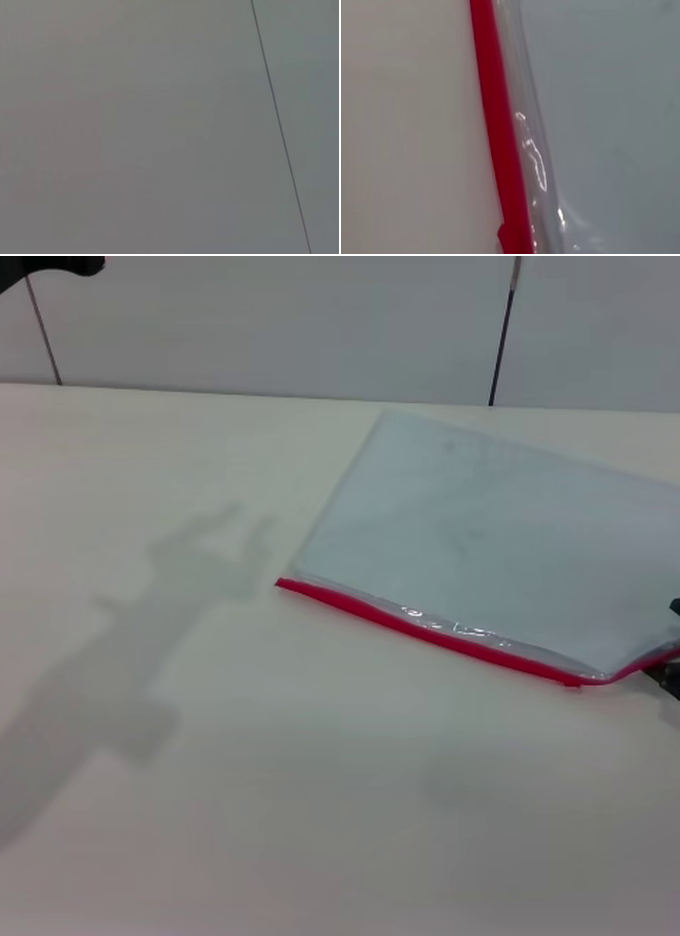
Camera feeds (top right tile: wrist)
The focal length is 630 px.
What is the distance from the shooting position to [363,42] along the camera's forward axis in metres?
0.225

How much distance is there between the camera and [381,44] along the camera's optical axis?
0.742 feet

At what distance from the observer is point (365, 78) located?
0.221 m

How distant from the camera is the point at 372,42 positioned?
0.740 feet

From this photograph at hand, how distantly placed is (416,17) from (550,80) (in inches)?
2.31

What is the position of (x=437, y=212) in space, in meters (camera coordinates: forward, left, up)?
(0.215, 0.024, -0.028)

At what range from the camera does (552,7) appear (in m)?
0.270

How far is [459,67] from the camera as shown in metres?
0.235

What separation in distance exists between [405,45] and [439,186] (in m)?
0.052

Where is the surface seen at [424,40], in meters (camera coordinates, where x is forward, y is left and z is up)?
(0.232, 0.031, 0.031)

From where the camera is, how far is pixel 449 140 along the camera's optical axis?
22.6cm

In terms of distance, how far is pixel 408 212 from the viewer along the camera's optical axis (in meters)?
0.212

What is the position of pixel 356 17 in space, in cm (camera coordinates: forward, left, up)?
(22.8, 5.4, 3.9)

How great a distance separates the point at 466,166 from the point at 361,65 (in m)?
0.050

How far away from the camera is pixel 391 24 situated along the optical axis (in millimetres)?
231

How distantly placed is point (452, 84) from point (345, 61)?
37 mm

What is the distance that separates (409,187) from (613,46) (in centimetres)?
10.9
